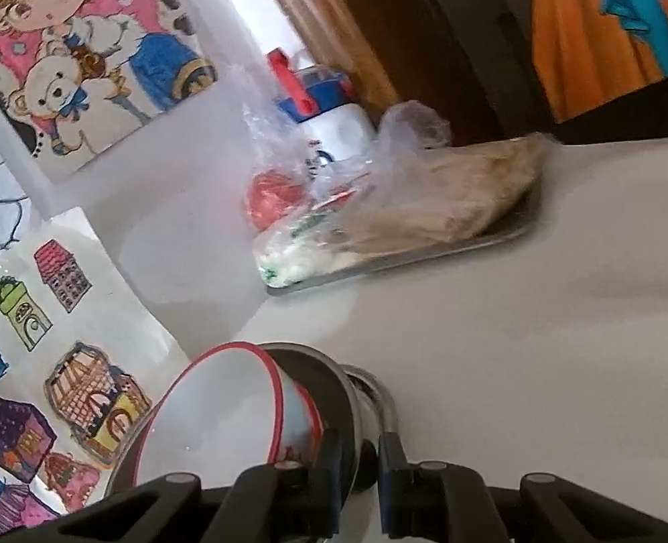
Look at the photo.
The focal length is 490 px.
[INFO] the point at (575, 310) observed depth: 0.288 m
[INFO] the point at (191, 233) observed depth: 0.519 m
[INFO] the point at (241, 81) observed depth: 0.590 m
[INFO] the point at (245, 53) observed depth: 0.601 m
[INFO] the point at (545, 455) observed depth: 0.219 m
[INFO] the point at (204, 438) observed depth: 0.180 m
